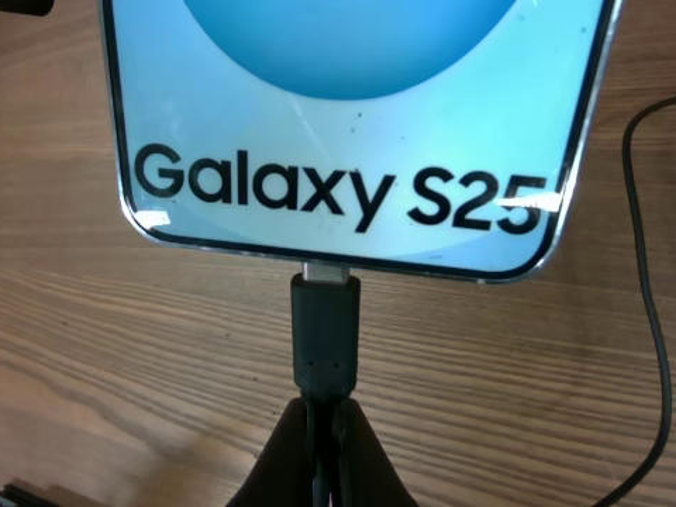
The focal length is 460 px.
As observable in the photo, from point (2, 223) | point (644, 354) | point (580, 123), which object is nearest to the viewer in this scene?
point (580, 123)

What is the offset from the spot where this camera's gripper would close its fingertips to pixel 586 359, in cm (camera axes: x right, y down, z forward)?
(15.2, 2.9, 18.3)

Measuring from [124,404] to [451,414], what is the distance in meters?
0.299

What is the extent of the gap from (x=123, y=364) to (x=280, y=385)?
169mm

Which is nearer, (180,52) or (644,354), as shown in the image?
(180,52)

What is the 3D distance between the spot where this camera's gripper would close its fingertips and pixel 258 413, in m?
0.290

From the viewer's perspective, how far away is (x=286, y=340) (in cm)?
35.6

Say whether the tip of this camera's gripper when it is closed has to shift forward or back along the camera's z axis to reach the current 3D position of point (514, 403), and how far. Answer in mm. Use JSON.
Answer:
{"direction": "forward", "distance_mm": 197}

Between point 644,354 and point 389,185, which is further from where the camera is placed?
point 644,354

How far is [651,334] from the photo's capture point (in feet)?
0.872

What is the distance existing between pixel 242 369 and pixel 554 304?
236 millimetres

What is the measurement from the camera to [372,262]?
7.3 cm

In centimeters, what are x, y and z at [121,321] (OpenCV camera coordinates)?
(-20.4, 6.4, 42.4)

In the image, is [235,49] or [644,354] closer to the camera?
[235,49]

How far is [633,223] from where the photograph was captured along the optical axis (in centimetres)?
27.1

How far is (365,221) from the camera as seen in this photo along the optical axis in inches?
2.79

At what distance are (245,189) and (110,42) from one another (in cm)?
3.0

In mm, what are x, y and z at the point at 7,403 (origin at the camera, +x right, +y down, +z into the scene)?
(-362, 164, 485)

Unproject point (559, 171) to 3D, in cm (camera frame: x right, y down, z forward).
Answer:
(3.1, -1.1, 6.4)

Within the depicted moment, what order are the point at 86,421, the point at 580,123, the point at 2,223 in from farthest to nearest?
the point at 2,223 → the point at 86,421 → the point at 580,123

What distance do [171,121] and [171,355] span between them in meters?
0.368

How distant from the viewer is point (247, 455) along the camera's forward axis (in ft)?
1.199

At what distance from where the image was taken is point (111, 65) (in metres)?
0.069

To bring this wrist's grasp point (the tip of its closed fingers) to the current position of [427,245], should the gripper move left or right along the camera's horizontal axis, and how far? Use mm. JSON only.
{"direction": "right", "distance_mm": 17}

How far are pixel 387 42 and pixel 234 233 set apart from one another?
0.037 m

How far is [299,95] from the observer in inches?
2.60

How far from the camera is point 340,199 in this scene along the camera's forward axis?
7.0cm
